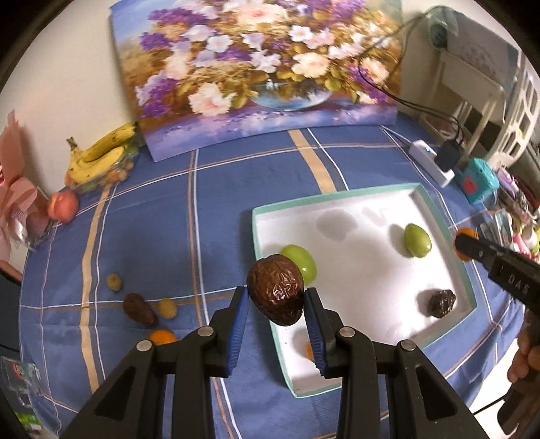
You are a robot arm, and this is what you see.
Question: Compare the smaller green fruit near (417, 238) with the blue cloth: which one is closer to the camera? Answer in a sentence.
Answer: For the smaller green fruit near (417, 238) versus the blue cloth, closer to the camera is the smaller green fruit.

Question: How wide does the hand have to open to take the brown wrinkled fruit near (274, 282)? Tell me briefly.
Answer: The brown wrinkled fruit near (274, 282) measures 3.2 centimetres across.

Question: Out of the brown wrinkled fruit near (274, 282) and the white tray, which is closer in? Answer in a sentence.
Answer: Comparing the brown wrinkled fruit near (274, 282) with the white tray, the nearer to the camera is the brown wrinkled fruit.

